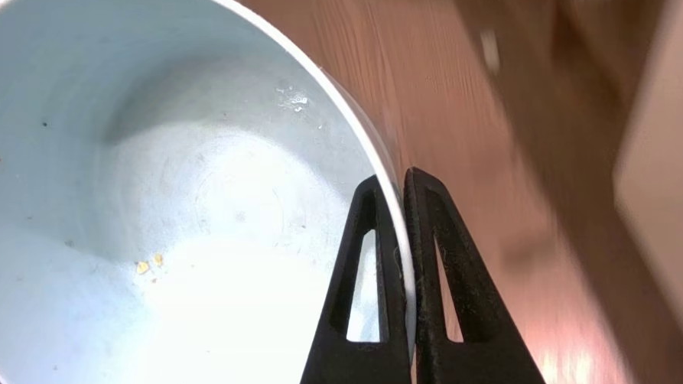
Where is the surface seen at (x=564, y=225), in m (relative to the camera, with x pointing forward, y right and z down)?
(0.660, 0.304, 0.046)

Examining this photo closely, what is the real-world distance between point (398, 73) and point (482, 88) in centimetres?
16.5

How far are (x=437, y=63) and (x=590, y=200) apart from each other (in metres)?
0.381

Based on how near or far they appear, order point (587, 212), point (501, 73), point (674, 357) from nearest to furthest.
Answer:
point (674, 357) → point (587, 212) → point (501, 73)

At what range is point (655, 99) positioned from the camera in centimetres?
40.0

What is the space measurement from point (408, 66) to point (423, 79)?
0.044 meters

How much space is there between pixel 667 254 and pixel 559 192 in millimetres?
226

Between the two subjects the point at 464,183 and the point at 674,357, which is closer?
the point at 674,357

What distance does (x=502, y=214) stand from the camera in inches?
27.69

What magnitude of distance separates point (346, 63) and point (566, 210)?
50.8 cm

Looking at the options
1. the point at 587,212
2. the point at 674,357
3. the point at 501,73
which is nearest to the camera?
the point at 674,357

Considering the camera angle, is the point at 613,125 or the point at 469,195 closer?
the point at 613,125

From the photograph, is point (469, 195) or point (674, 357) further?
point (469, 195)

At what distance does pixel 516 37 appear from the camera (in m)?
0.874

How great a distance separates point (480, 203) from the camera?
72.4 cm

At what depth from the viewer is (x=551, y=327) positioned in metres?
0.604

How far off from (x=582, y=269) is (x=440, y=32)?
0.529 metres

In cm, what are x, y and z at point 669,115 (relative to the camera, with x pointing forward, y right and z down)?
(38.5, 26.2, -6.1)

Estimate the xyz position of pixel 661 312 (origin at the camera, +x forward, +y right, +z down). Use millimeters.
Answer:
(574, 385, 145)

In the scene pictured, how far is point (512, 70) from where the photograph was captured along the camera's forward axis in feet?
2.735

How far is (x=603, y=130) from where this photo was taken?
1.851 ft

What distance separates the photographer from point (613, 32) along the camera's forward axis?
0.469 metres

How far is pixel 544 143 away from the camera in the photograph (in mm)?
739
